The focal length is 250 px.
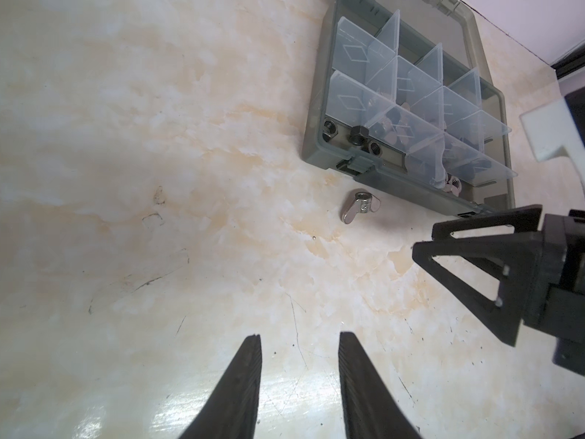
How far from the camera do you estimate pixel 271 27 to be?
0.885ft

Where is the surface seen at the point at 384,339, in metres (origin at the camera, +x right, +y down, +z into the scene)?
(0.098, 0.118, 0.262)

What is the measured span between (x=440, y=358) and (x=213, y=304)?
267 millimetres

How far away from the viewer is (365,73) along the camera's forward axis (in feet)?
0.947

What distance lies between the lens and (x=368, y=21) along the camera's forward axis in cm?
29.5

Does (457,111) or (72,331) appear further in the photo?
(457,111)

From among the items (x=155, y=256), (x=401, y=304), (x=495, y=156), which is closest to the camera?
(x=155, y=256)

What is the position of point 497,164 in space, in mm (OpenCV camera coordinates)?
(260, -65, 305)

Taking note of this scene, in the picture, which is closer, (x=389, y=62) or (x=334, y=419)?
(x=334, y=419)

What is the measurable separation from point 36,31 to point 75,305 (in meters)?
0.193

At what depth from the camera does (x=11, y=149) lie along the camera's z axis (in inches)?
6.60

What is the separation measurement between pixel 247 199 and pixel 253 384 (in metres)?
0.161

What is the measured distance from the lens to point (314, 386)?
0.736 ft

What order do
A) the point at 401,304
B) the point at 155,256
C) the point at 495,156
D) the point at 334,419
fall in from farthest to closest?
the point at 495,156
the point at 401,304
the point at 334,419
the point at 155,256

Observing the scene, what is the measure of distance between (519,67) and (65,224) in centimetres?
80.8

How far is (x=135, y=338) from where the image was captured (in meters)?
0.179

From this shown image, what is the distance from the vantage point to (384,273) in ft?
0.907

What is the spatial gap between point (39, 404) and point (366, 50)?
38.0cm

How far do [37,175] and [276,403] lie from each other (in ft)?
0.789

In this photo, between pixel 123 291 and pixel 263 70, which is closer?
pixel 123 291

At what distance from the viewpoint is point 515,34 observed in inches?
21.60

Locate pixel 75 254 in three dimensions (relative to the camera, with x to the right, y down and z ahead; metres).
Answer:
(-0.151, 0.023, 0.173)

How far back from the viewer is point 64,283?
0.168 meters
